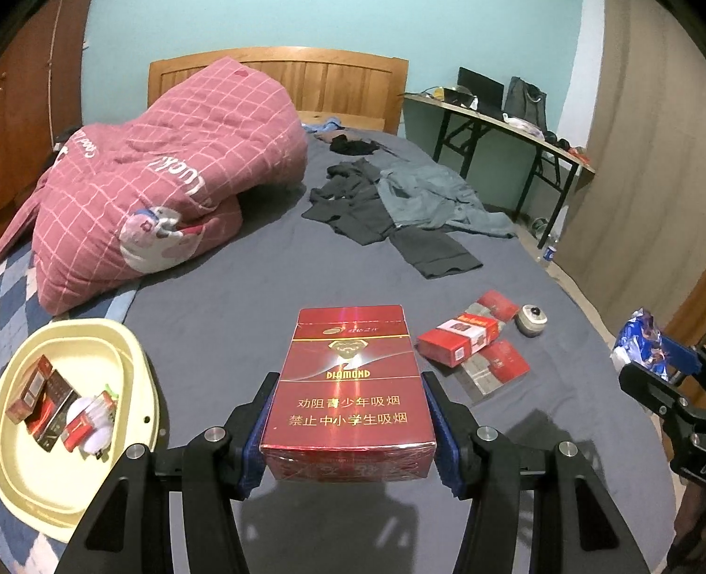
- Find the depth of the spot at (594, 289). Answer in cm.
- Approximately 131.8 cm.
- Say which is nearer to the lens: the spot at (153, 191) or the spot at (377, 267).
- The spot at (153, 191).
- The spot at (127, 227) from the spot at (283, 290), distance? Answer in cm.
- Approximately 24.1 cm.
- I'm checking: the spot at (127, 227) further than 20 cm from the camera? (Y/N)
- Y.
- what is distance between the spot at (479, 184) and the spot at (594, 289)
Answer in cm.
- Approximately 106.3 cm.
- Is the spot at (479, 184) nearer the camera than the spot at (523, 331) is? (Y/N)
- N.
